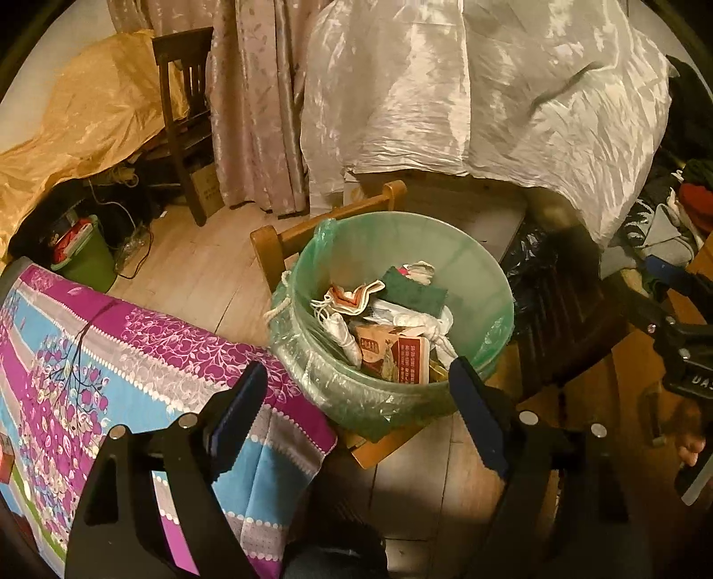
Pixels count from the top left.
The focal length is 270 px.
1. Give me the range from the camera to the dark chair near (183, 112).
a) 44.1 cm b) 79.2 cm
b)
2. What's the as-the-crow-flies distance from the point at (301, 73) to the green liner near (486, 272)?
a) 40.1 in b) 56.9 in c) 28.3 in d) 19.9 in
a)
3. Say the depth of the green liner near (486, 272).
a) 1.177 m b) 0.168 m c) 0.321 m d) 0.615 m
c)
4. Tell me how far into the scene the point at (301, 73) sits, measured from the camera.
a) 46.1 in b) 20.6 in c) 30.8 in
c)
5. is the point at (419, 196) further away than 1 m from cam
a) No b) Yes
a)
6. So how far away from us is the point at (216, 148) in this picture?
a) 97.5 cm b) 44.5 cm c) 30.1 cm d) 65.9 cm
a)
